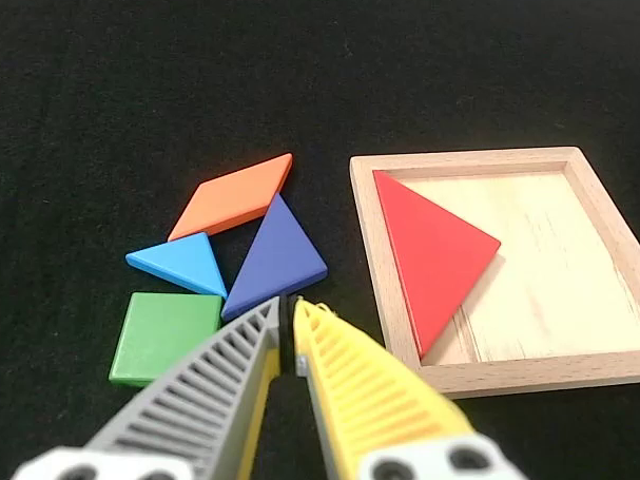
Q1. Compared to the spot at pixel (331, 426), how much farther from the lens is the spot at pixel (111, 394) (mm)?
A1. 79 millimetres

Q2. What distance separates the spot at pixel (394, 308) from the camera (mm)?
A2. 186 millimetres

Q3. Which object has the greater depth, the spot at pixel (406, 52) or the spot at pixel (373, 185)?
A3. the spot at pixel (406, 52)

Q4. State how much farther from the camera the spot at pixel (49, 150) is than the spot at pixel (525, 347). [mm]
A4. 39 millimetres

